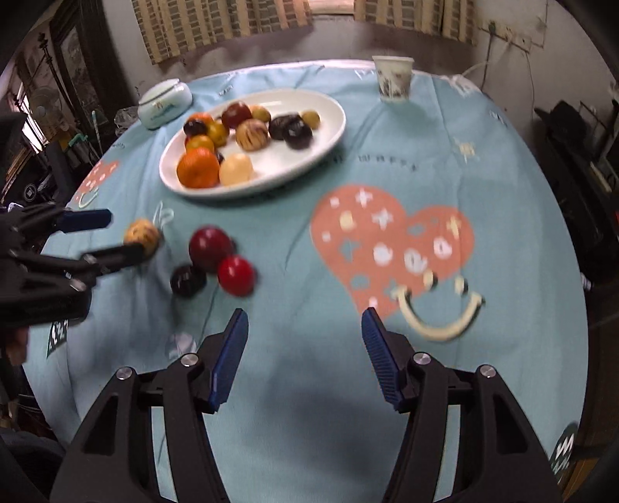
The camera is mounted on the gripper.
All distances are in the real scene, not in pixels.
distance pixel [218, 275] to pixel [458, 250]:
8.1 in
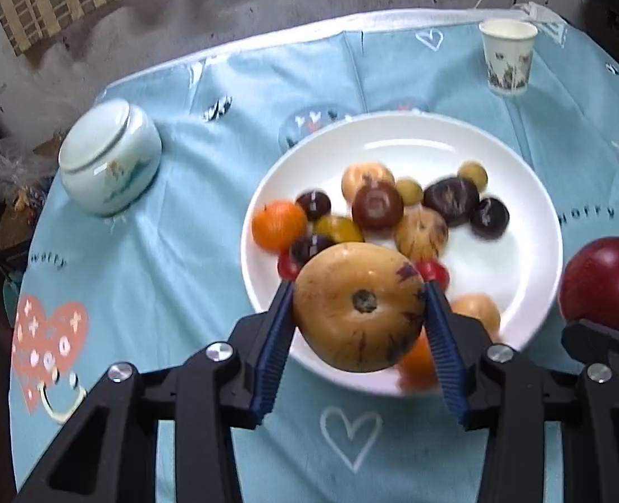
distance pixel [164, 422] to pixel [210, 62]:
19.1 in
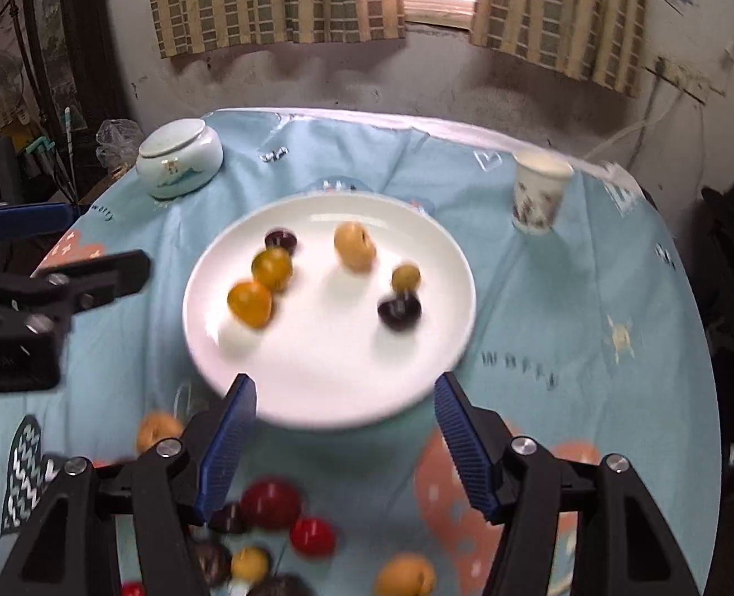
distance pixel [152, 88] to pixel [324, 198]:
53.9 in
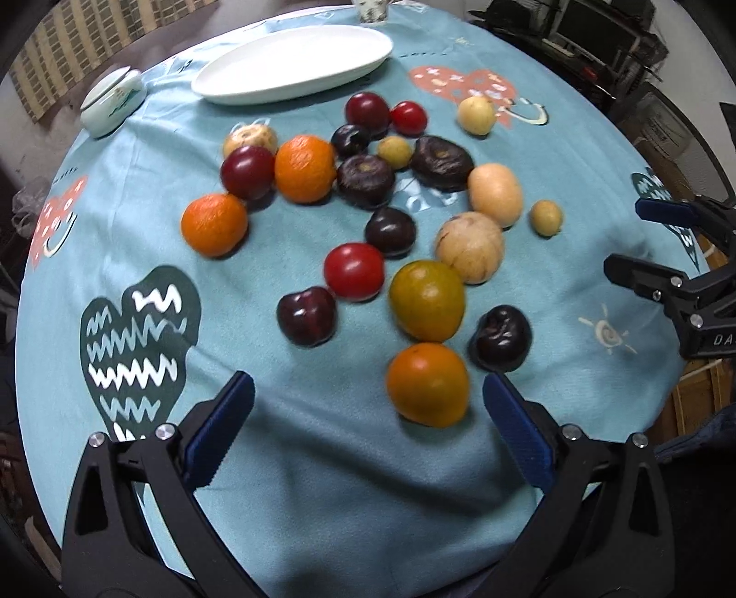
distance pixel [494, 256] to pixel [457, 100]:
8.3 in
